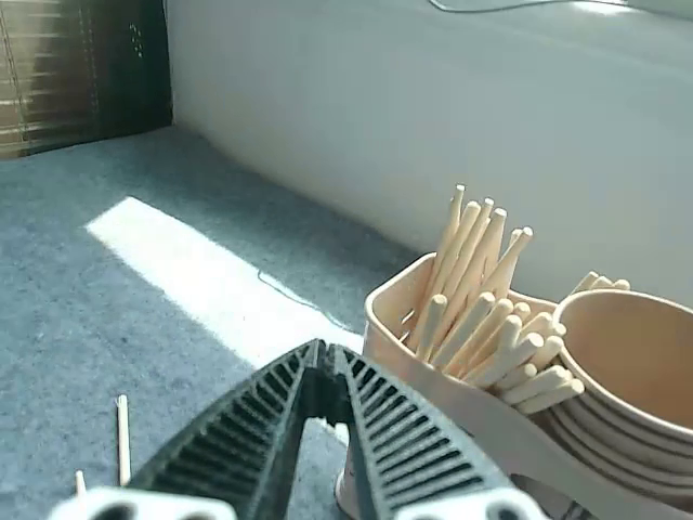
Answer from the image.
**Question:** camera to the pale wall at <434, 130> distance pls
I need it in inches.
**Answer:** 18.7 inches

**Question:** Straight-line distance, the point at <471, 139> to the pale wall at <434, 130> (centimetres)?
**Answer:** 3.9 centimetres

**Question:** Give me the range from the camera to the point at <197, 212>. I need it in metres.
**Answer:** 0.547 metres

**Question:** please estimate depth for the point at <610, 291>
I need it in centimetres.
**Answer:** 20.3 centimetres

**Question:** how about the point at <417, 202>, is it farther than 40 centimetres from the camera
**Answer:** yes

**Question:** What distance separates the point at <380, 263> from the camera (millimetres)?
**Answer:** 513 millimetres

